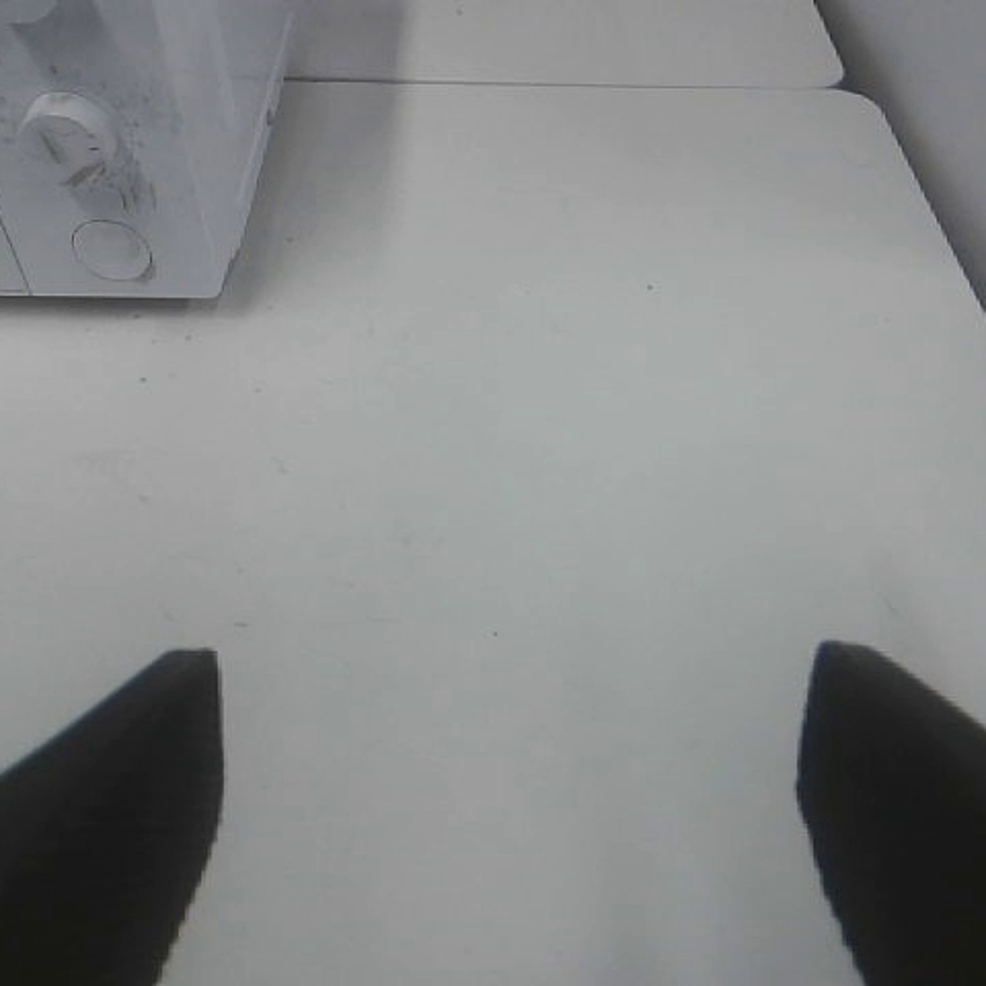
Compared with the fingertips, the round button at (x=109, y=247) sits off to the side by 7.2 inches left.
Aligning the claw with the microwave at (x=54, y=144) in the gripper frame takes 7.2 inches left and 1.5 inches up.
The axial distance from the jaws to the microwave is 13.8 inches.
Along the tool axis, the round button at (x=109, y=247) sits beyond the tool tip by 15.5 inches.
